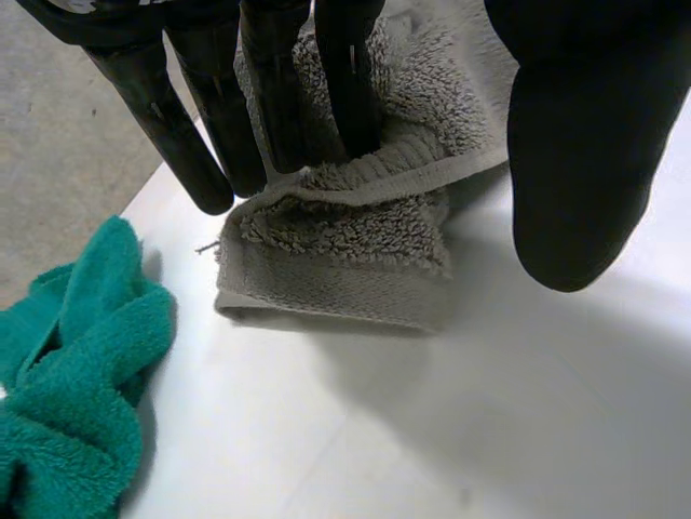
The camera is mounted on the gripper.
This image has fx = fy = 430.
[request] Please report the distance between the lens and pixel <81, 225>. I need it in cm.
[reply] 62.8 cm.
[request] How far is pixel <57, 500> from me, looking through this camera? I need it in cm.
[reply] 20.1 cm.
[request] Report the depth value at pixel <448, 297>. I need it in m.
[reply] 0.164 m.
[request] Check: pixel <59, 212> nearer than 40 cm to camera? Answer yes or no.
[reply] No.
